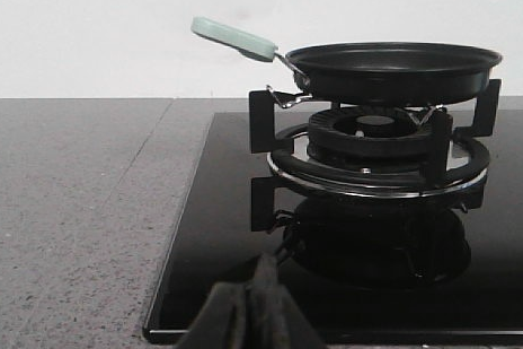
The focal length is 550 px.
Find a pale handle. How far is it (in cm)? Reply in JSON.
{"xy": [232, 37], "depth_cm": 38.9}
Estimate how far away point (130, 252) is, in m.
0.332
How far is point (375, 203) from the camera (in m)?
0.381
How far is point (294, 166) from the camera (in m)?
0.421
